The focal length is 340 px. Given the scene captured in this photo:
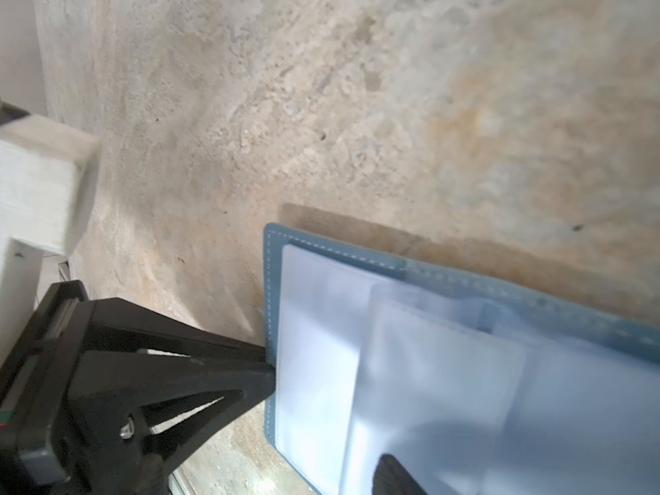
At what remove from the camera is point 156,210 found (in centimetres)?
21.8

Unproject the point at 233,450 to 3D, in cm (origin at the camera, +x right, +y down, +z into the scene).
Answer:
(-6.0, 12.0, 19.6)

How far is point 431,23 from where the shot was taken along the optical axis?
97 mm

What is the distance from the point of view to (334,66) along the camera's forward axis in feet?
0.378

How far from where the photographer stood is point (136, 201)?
238mm

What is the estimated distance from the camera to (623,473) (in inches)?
3.03

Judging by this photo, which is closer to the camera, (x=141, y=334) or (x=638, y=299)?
(x=638, y=299)

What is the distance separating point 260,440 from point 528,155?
16.8cm

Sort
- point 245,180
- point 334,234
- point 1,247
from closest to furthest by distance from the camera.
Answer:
1. point 1,247
2. point 334,234
3. point 245,180

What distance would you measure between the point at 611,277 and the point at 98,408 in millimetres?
141

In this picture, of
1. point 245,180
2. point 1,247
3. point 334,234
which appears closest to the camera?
point 1,247

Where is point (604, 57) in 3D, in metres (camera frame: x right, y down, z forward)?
(0.049, -0.033, 0.079)

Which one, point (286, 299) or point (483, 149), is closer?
point (483, 149)

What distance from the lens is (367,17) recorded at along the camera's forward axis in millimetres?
107

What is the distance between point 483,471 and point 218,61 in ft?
0.556

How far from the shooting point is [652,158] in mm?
77

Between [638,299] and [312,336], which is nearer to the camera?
[638,299]

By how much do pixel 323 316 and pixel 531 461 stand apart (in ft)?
0.215

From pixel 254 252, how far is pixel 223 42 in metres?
0.086

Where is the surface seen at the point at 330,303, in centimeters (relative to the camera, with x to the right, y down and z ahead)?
(-0.1, 1.9, 12.0)

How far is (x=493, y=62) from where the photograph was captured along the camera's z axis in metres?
0.090

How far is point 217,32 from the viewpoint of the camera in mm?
150

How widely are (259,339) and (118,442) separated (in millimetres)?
73
